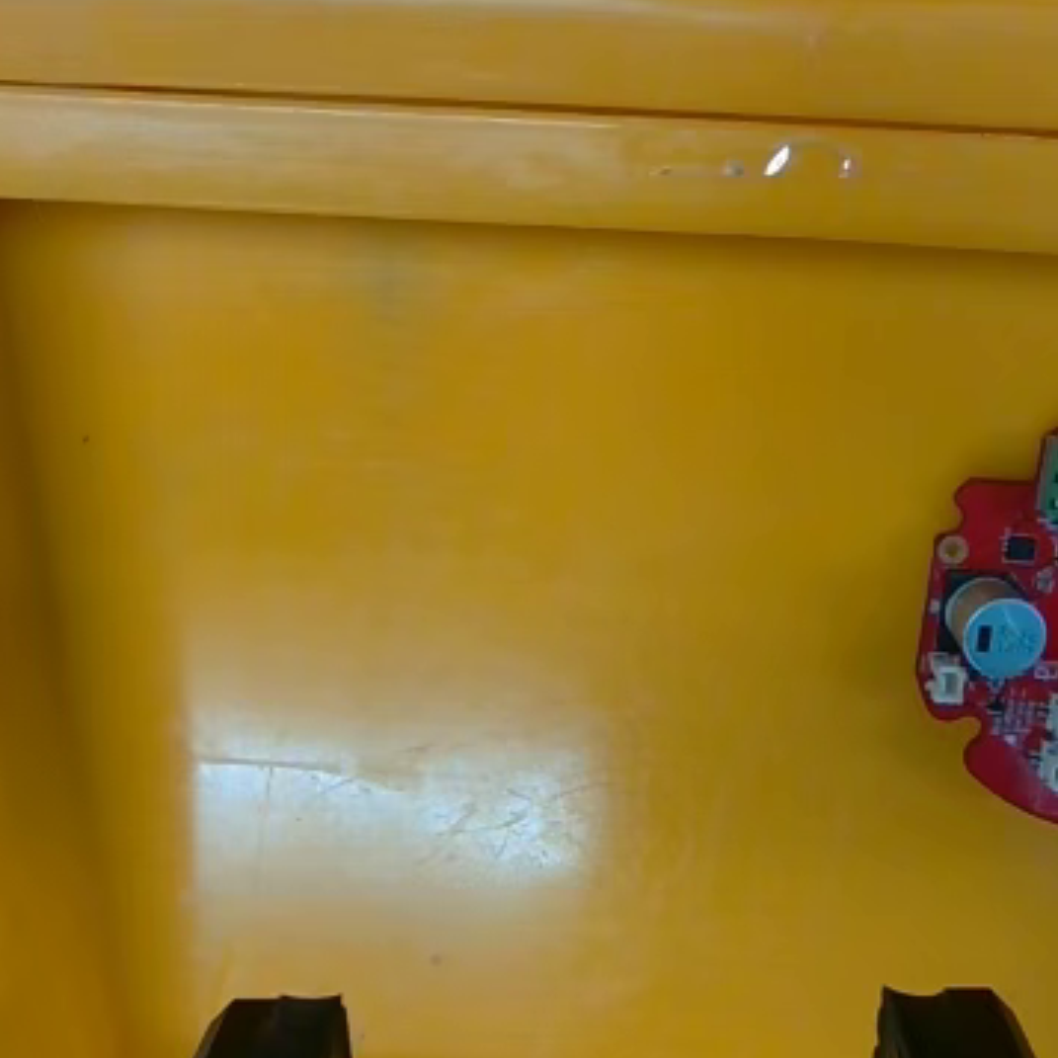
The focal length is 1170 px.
- Can I get the width of the silver cylindrical component located at (997, 632)?
- 0.021 m
- Range to the yellow bin located at (395, 407)?
- 0.240 m
- Report the point-to-point distance between the yellow bin located at (395, 407) and the silver cylindrical component located at (997, 632).
- 0.128 m
- How far from the camera would you say the silver cylindrical component located at (997, 632) is?
- 0.226 m
